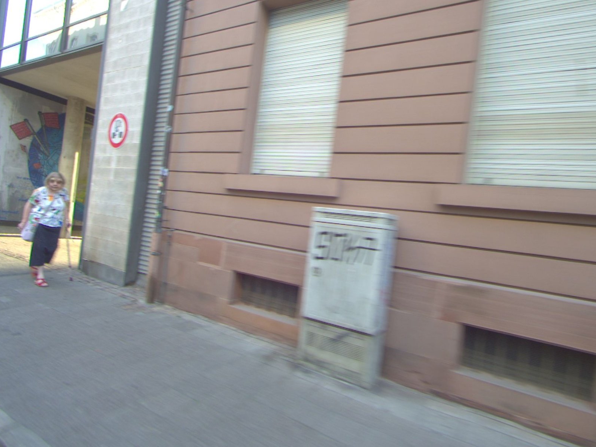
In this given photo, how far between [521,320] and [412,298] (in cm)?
89

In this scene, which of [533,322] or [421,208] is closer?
[533,322]

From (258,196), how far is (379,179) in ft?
5.17

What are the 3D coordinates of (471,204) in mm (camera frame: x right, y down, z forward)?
(1514, -162, 3164)

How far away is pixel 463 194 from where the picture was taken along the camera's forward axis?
3203 mm

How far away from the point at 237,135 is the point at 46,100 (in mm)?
10002

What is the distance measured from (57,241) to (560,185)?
22.2 feet

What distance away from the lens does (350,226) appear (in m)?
3.41

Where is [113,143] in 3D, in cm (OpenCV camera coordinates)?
(-312, -129, 639)

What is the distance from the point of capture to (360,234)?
3354 mm

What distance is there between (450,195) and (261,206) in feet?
7.26

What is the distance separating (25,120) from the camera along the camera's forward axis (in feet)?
36.9

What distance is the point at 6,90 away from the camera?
1079cm

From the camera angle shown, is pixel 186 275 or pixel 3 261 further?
pixel 3 261

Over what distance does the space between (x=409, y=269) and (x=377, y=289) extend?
0.45m

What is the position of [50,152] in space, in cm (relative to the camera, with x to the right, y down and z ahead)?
(-770, -213, 1186)

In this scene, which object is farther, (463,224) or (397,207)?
(397,207)

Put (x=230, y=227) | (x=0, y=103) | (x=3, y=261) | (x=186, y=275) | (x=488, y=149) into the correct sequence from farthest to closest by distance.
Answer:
(x=0, y=103) → (x=3, y=261) → (x=186, y=275) → (x=230, y=227) → (x=488, y=149)

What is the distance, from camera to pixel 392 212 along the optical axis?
359cm

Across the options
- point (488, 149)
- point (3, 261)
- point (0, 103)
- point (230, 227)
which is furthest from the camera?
point (0, 103)

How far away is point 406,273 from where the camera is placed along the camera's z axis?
348cm

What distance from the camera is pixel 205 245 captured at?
4927mm

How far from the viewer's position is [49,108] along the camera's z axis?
11706mm
